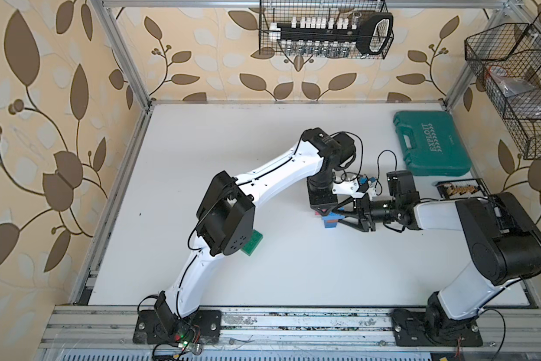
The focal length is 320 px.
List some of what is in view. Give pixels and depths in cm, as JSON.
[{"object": "dark green lego brick", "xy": [255, 238], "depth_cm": 88.2}, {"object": "back wire basket", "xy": [279, 3], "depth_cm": 92.6}, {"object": "black socket tool set", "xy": [363, 33], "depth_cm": 84.8}, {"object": "green plastic tool case", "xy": [432, 144], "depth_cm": 103.6}, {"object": "aluminium front rail", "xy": [61, 329], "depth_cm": 76.5}, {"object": "plastic bag in basket", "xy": [522, 98], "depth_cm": 71.0}]
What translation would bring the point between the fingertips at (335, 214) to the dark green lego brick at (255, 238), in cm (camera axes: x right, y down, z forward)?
-22.1, 6.4, -0.1
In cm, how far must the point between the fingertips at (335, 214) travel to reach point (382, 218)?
12.7
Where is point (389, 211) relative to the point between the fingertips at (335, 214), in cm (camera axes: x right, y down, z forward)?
12.3, -2.7, -7.7
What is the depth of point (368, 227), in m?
0.841
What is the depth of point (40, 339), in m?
0.744
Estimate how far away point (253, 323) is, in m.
0.764
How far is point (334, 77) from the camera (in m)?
1.174
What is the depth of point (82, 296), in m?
0.824
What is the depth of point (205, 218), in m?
0.571
